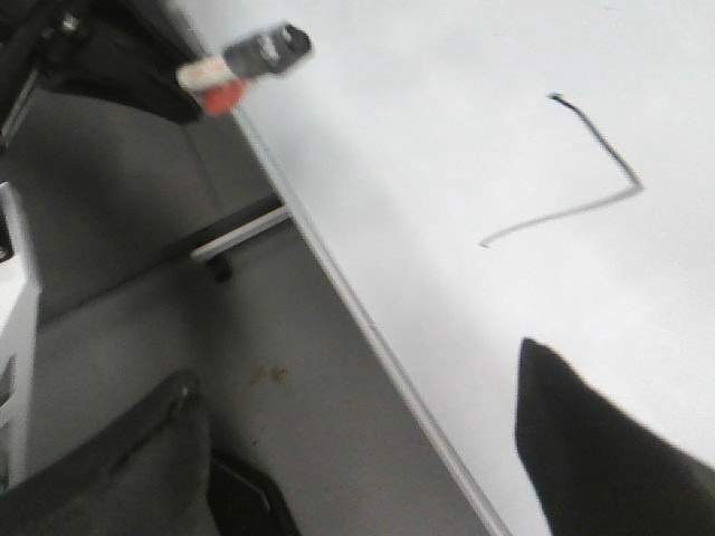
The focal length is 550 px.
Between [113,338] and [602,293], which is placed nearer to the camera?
[602,293]

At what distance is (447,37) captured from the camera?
411mm

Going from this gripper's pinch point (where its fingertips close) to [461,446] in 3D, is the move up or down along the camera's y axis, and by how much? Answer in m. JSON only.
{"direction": "down", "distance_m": 0.115}

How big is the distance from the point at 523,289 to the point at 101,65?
0.956ft

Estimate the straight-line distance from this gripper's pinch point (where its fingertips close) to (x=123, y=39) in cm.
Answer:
25.5

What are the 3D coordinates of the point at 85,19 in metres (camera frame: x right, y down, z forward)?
(-0.135, -0.118, 0.279)

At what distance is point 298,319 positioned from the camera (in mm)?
1263

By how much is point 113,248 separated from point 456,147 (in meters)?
1.00

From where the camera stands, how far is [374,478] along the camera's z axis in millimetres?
1090

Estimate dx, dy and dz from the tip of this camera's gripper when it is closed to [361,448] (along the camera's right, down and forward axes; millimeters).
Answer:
(12, 361, 1005)

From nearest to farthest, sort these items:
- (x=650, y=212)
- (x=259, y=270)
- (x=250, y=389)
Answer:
(x=650, y=212)
(x=250, y=389)
(x=259, y=270)

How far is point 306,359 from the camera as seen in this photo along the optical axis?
3.994 ft

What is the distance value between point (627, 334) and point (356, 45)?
32.5 cm

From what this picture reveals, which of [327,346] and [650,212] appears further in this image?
[327,346]

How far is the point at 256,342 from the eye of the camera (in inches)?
48.83

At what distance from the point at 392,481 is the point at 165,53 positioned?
38.64 inches

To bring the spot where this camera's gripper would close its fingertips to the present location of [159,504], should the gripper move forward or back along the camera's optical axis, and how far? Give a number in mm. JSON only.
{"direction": "back", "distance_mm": 27}

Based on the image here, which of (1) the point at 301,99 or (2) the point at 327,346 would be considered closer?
(1) the point at 301,99

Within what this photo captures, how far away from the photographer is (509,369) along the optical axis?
39.3 centimetres

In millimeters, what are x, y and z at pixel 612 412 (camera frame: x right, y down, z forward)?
(41, 25, 88)

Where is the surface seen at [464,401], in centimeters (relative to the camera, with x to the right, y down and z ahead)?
(8.5, 11.3, 42.6)

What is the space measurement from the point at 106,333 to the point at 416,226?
1041mm

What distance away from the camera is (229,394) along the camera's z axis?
3.881 ft

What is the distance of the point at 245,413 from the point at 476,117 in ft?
3.06

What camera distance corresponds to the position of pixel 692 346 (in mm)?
300

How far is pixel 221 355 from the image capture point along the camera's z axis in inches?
48.37

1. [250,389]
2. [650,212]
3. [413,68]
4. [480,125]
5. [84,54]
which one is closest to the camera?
[84,54]
